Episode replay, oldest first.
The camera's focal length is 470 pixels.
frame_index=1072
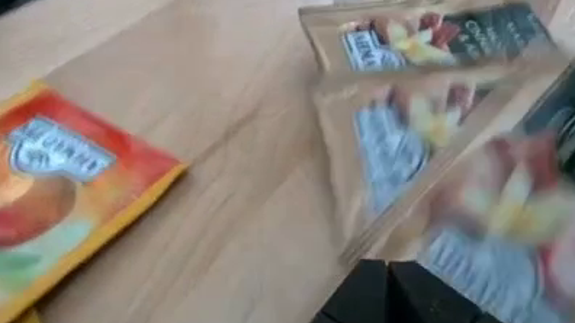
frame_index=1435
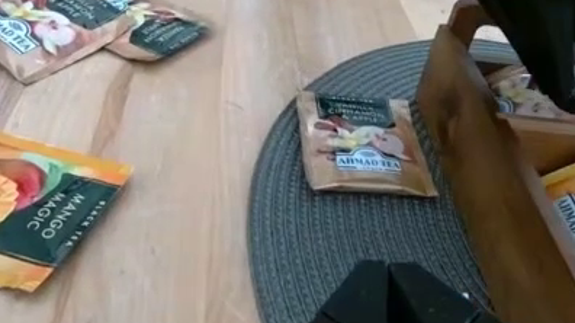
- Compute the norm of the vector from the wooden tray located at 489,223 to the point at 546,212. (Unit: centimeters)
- Approximately 3 cm.
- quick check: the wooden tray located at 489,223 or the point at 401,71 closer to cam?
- The wooden tray located at 489,223.
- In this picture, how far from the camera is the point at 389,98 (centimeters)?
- Approximately 28 cm.
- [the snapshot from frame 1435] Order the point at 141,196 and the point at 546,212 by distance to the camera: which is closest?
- The point at 546,212.
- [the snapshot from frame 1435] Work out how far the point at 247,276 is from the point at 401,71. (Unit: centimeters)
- Approximately 19 cm.
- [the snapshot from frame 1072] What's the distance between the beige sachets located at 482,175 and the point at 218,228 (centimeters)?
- Approximately 7 cm.
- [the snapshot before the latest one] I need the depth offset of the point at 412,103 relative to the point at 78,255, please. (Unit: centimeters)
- Approximately 3 cm.
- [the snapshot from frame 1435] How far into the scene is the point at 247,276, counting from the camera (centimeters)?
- Approximately 18 cm.
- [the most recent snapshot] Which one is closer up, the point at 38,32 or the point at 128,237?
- The point at 128,237.
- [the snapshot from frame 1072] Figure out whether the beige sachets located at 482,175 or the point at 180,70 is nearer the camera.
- The beige sachets located at 482,175.
